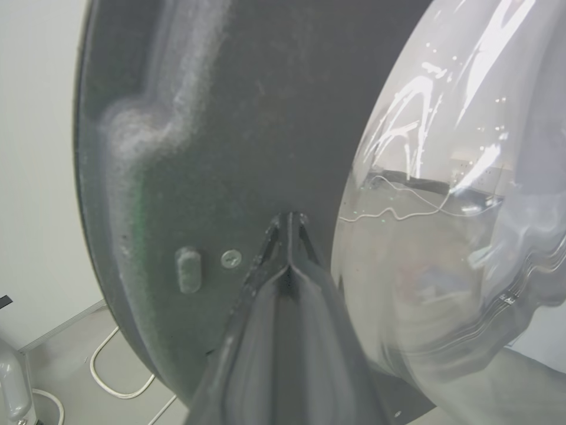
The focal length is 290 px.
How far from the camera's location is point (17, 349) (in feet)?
2.420

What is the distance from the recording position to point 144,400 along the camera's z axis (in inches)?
29.59

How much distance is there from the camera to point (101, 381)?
0.794 meters

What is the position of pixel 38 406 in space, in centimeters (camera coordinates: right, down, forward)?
(-63.4, 50.3, 74.4)

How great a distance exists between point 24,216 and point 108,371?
0.474 meters

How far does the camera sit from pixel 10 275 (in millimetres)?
669

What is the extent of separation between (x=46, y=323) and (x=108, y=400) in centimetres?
26.3

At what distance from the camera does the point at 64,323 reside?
81.9 centimetres

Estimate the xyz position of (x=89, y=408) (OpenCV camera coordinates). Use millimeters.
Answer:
(-498, 503, 746)

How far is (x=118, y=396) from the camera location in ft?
2.506

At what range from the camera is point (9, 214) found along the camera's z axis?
625 mm

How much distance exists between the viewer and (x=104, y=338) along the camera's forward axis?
2.925 ft

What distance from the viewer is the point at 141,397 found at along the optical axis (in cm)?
75.8

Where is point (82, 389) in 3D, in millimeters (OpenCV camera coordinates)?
(-538, 473, 779)
